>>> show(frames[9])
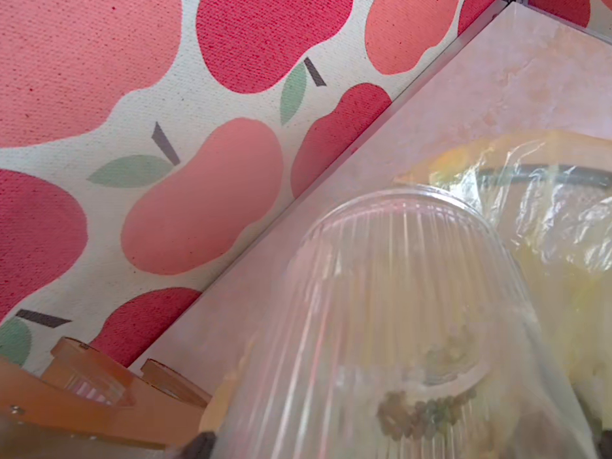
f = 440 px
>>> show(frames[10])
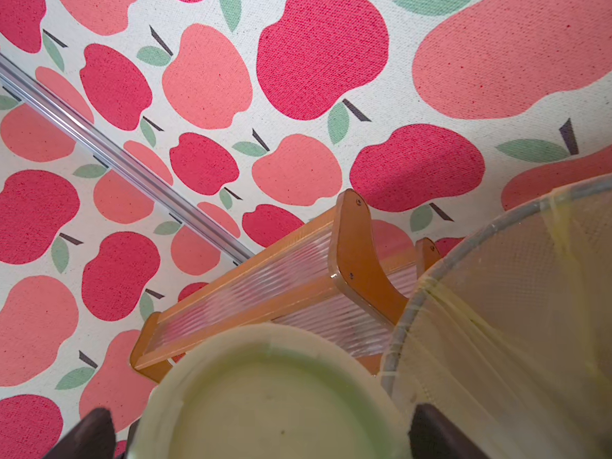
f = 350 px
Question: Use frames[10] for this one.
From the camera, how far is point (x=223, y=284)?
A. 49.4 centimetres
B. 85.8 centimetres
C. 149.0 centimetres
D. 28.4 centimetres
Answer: A.

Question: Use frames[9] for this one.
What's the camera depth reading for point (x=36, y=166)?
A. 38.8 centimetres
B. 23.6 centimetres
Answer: A.

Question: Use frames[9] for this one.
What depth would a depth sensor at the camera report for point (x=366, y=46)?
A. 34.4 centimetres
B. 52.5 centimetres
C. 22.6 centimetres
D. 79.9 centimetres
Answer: B.

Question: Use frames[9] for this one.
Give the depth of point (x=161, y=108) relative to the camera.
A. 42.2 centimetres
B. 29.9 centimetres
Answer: A.

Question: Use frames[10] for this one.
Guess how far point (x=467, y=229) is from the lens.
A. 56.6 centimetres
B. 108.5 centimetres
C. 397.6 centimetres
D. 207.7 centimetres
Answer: A.

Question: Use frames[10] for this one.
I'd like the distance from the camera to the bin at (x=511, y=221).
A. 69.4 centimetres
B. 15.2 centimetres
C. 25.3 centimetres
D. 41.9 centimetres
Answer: C.

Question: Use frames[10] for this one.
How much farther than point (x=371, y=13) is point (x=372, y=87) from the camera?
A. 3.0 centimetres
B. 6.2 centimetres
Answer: B.

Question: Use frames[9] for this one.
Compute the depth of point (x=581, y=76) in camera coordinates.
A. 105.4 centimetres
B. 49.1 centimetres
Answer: B.

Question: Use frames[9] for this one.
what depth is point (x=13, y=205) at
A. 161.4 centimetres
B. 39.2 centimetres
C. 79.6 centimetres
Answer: B.

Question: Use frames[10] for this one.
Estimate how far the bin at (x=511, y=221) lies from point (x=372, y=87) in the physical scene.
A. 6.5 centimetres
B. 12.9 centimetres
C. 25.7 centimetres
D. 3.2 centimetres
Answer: C.

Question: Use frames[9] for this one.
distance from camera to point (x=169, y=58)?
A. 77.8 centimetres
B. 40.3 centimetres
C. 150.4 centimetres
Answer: B.

